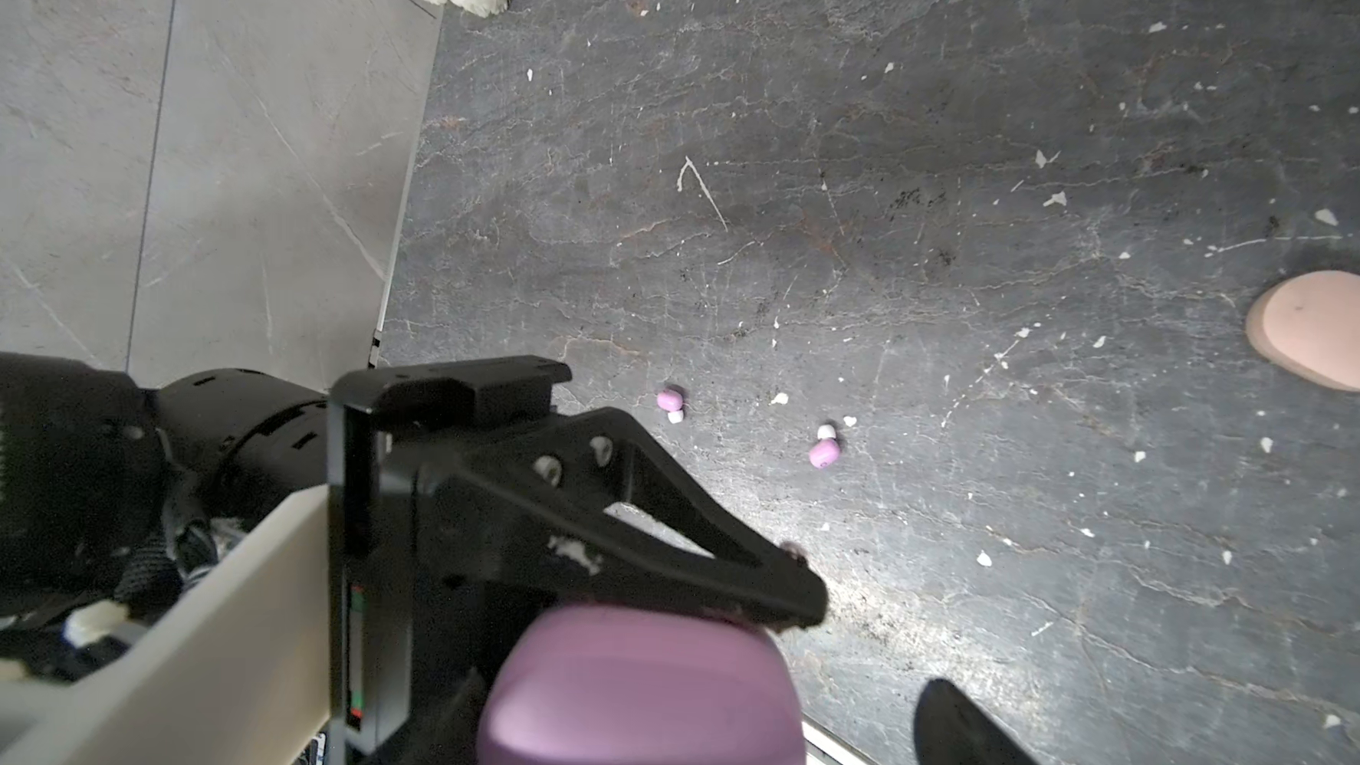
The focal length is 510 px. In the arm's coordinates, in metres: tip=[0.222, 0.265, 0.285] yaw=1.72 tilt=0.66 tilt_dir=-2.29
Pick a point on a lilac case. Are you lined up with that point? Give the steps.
Lilac case: at (636, 727)
Where the gripper would land, going straight down: (712, 701)
Error right in the image: about -0.009 m
Error up in the image: about -0.003 m
Image right, in the arm's axes = (cos(yaw), sin(yaw)) = (cos(1.72), sin(1.72)) = (-0.149, 0.989)
Image up, in the arm's axes = (-sin(yaw), cos(yaw)) = (-0.989, -0.149)
Move = error right * image right + error up * image up = -0.009 * (-0.149, 0.989) + (-0.003) * (-0.989, -0.149) = (0.004, -0.008) m
Goal = tip + move = (0.222, 0.265) + (0.004, -0.008) = (0.226, 0.257) m
Distance to move = sqrt(0.004^2 + (-0.008)^2) = 0.009 m
Lined up (within 0.02 m)? 0.009 < 0.02, so yes
